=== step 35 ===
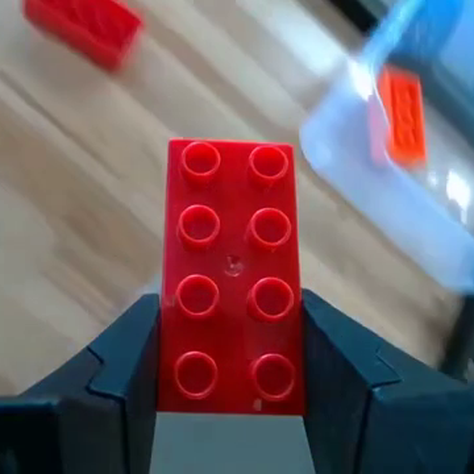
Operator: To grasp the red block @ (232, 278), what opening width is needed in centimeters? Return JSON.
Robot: {"value_cm": 3.0}
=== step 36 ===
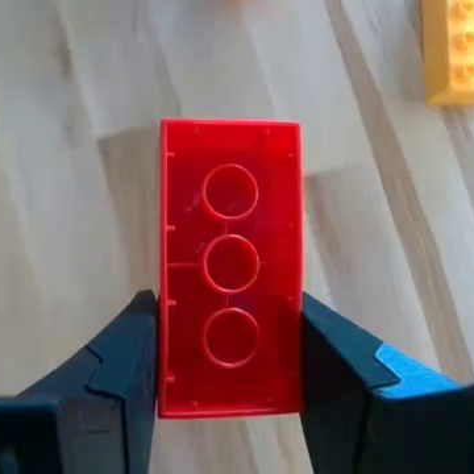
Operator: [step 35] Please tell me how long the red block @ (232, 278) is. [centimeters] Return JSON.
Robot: {"value_cm": 6.2}
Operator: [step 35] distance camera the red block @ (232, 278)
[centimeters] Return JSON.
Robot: {"value_cm": 9.5}
